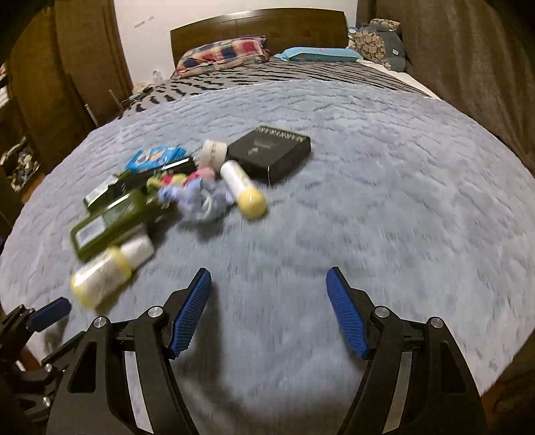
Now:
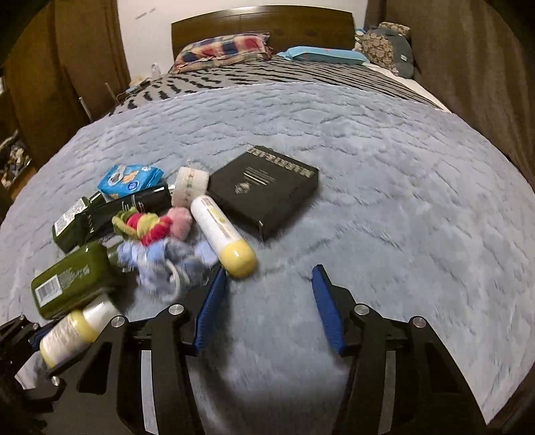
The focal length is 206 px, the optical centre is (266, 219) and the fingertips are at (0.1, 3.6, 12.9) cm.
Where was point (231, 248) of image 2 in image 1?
[246, 193]
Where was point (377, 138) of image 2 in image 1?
[361, 119]
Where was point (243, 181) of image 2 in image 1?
[254, 146]
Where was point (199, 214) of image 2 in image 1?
[222, 168]
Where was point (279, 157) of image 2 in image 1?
[279, 131]
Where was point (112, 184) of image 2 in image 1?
[140, 163]
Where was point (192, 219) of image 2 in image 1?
[215, 174]
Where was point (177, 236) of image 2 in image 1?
[208, 177]
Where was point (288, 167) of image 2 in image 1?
[286, 136]
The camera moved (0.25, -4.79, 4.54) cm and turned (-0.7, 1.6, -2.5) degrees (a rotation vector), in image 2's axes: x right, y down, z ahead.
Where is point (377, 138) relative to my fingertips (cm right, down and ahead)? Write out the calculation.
In image 1: (361, 119)
Lens distortion: too large to triangulate
Estimated depth: about 23.8 cm
Right of the camera: about 15.3 cm
Down from the camera: about -11.3 cm
Offset = (right, down, depth) - fingertips = (15.3, -11.3, 23.8) - (0.1, 3.6, 12.9) = (15.2, -14.9, 10.9) cm
Would closing now pinch that exact spot? no
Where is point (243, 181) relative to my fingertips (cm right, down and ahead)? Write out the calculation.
In image 1: (254, 146)
Lens distortion: too large to triangulate
Estimated depth: about 15.5 cm
Right of the camera = (x - centre x) * depth / focal length = (243 - 266) * 15.5 / 206 = -1.7 cm
Down from the camera = (y - centre y) * depth / focal length = (181 - 219) * 15.5 / 206 = -2.9 cm
Offset = (right, down, depth) - fingertips = (-1.7, -2.9, 15.5) - (0.1, 3.6, 12.9) = (-1.8, -6.5, 2.6) cm
Would closing now pinch that exact spot? no
